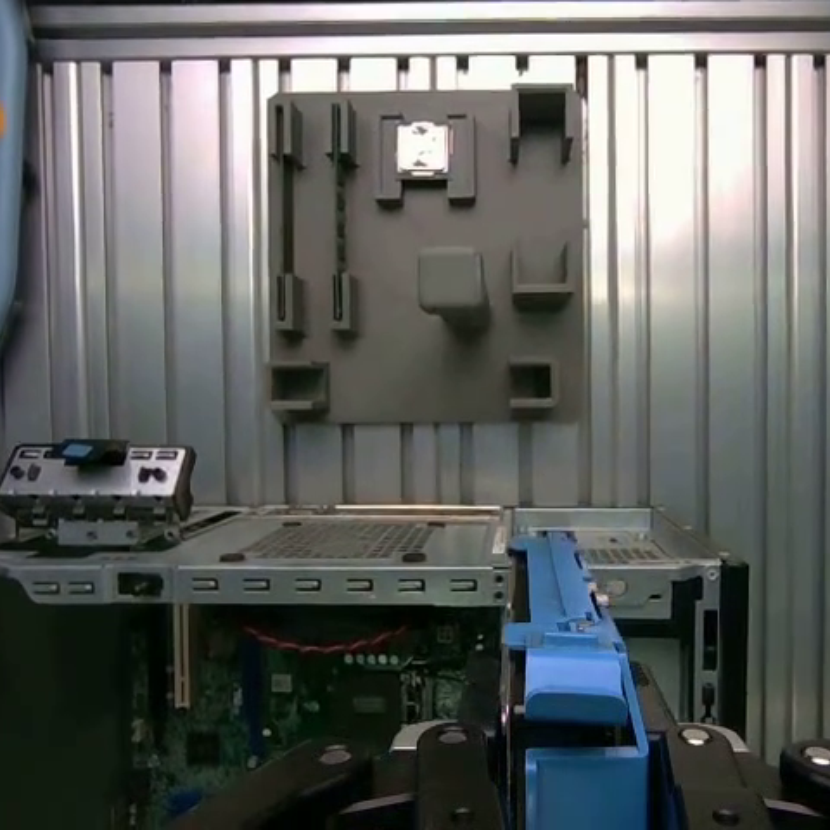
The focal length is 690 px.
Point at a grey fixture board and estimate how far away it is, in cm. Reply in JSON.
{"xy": [426, 261], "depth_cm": 31.3}
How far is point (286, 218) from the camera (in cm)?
44.1
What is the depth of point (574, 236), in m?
0.452
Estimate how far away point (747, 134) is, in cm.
45.8
